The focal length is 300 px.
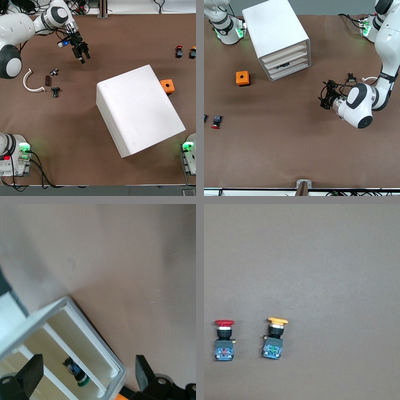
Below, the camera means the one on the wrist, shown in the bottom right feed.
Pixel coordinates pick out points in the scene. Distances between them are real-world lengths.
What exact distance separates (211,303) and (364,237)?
1.074ft

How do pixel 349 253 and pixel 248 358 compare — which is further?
pixel 349 253

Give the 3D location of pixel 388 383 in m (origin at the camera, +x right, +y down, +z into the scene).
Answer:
(0.172, 0.165, 0.626)

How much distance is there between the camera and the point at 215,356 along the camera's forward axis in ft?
1.853

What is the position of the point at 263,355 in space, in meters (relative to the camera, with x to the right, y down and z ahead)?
(-0.073, 0.102, 0.562)

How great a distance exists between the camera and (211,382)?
1.836ft

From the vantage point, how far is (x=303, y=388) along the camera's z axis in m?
0.593

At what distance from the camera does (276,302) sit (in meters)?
0.596

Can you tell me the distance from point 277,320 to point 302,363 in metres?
0.103

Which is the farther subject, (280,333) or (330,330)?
(330,330)

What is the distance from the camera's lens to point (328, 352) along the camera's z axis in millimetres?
608

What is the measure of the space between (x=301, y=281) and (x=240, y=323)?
14.6 cm

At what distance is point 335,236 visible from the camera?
0.627m

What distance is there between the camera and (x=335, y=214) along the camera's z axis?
0.630m

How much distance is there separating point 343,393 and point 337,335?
11.7 cm

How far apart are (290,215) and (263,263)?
0.108 meters

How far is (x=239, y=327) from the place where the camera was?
0.579m

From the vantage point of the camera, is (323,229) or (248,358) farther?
(323,229)

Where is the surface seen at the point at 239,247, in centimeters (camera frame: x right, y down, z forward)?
(-12.3, -10.7, 59.1)

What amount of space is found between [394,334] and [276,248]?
11.45 inches

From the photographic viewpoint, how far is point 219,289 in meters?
0.577
